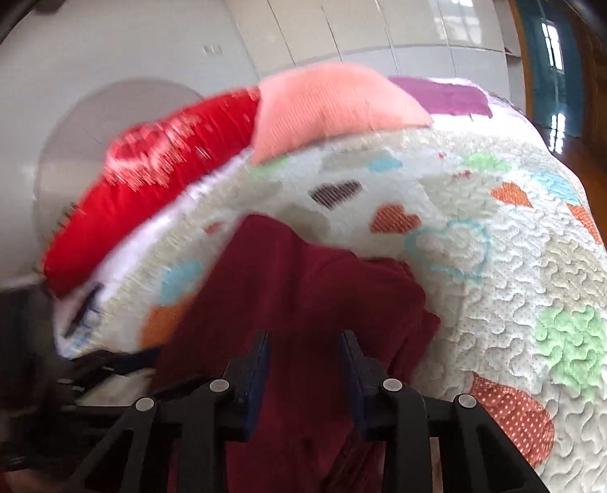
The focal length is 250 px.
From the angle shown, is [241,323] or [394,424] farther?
[241,323]

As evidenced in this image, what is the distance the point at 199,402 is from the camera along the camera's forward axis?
0.203 ft

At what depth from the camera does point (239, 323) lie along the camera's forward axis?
17.1 centimetres

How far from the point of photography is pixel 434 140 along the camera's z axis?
0.423 m

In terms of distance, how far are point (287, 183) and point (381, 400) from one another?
42.0cm

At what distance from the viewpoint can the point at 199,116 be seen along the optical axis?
62.4 cm

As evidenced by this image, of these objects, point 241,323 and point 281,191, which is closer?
point 241,323

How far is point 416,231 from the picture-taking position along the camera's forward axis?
0.264 m

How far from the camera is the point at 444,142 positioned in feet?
1.343

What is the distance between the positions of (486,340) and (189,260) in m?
0.396

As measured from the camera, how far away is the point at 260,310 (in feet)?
0.573

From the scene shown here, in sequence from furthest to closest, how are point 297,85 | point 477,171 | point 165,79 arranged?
point 165,79, point 297,85, point 477,171

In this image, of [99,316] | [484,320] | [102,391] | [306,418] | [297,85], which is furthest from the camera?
[297,85]

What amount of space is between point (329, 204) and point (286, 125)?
256mm

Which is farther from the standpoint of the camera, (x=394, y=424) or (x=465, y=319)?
(x=465, y=319)

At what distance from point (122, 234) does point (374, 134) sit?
25.78 inches

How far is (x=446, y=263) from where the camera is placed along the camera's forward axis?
220 millimetres

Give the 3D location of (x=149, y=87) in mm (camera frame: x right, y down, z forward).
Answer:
(-1010, -1113, 1215)

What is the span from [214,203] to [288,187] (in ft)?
0.561

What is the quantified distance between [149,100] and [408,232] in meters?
1.786

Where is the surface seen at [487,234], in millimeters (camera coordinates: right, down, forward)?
(201, -20, 223)

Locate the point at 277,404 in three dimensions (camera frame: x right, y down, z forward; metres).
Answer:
(-0.015, 0.090, 0.123)

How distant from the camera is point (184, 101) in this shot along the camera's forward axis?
1470 millimetres
